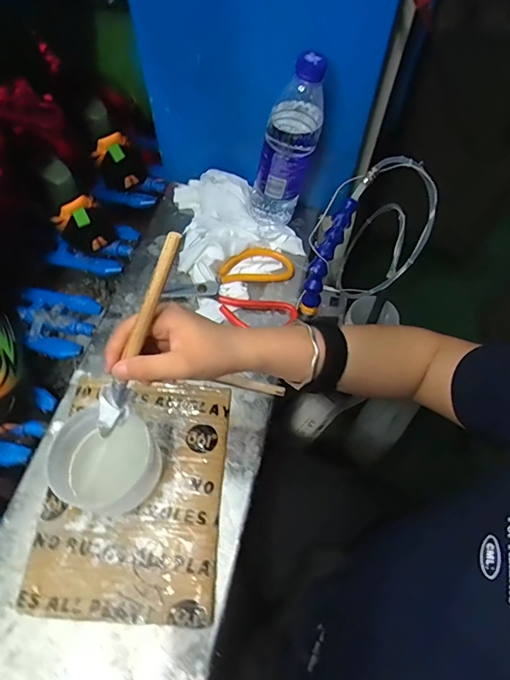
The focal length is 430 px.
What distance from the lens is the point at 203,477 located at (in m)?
0.456

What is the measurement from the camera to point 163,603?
396 millimetres

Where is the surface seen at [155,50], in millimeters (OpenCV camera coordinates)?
(-118, -345, 515)

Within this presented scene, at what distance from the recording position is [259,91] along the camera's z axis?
540 millimetres

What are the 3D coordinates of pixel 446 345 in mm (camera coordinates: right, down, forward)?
(180, 5, 408)

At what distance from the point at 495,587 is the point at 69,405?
17.25 inches

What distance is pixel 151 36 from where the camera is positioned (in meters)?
0.502

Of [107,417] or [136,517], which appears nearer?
[107,417]

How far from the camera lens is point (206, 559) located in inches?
16.45

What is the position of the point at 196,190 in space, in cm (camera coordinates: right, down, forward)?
(-8.8, -22.5, 65.2)

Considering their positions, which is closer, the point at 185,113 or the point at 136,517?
the point at 136,517

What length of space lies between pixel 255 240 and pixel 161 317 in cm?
29.4

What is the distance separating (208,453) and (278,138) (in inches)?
14.86

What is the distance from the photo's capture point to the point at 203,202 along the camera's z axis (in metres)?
0.654

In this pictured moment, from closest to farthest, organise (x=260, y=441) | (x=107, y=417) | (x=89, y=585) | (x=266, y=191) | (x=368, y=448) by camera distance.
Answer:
1. (x=107, y=417)
2. (x=89, y=585)
3. (x=260, y=441)
4. (x=266, y=191)
5. (x=368, y=448)

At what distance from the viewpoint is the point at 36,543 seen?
42.3 cm

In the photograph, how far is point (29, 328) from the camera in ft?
1.957

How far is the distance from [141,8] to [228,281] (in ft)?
1.045

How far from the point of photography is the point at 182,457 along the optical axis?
1.528 ft

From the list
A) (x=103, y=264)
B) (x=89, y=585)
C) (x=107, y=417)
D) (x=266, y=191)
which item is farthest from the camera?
(x=103, y=264)

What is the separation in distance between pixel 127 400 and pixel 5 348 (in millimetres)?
244

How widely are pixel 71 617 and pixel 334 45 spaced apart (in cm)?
64.2

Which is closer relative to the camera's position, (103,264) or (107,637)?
(107,637)
